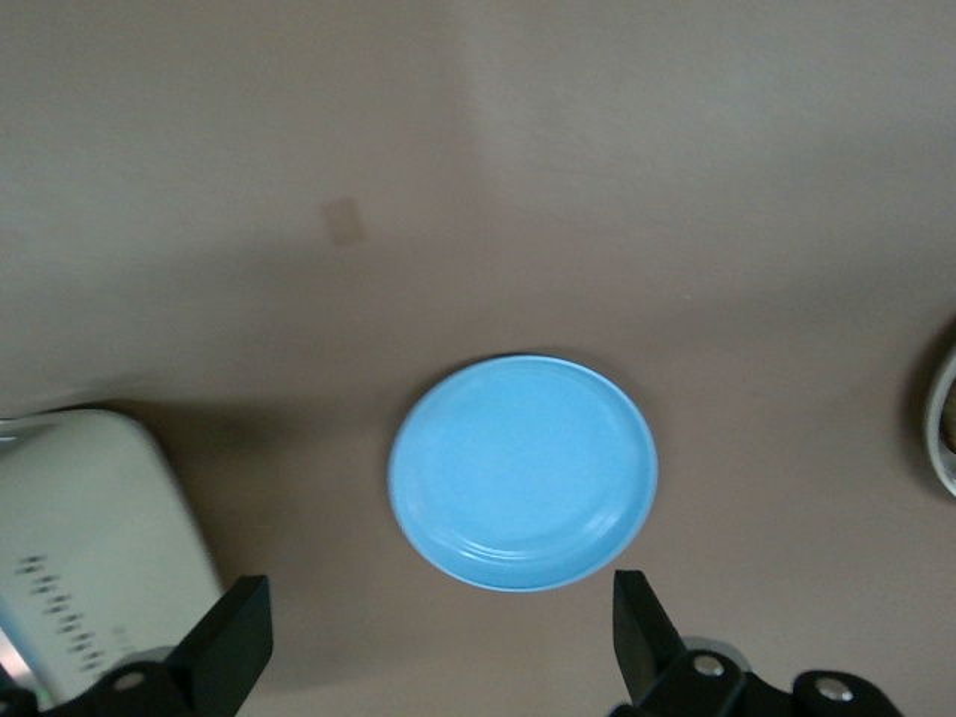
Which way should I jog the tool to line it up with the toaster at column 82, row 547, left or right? left
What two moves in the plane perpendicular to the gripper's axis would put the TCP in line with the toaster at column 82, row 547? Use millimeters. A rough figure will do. 218 to the left, then 56 down
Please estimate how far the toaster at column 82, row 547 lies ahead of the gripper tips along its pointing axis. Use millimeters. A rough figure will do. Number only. 159
